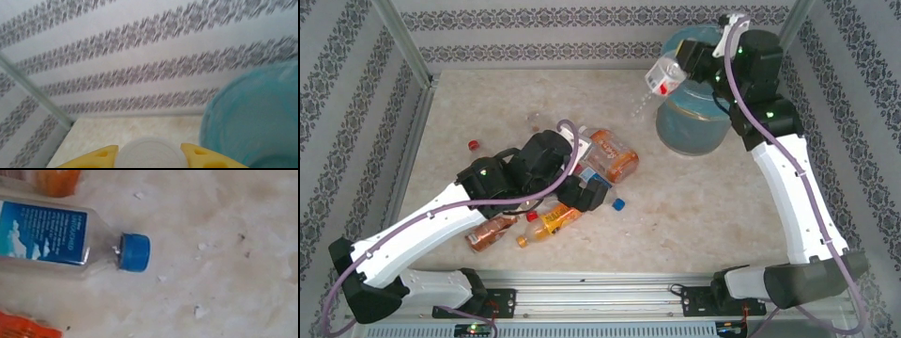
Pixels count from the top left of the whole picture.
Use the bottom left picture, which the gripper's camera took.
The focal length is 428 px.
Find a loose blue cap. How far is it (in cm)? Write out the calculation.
Location: (133, 251)
Edges: (132, 271), (136, 234)
Apparent size = sqrt((136 - 132)**2 + (271 - 234)**2) = 37 px
True size ~ 2.9 cm
Distance from the camera = focal length * true size / apparent size = 428 * 2.9 / 37 = 33.5 cm
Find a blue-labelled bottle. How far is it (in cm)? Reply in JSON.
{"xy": [22, 232], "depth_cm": 30.4}
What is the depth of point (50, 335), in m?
0.29
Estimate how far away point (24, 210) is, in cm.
31.0
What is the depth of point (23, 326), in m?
0.28
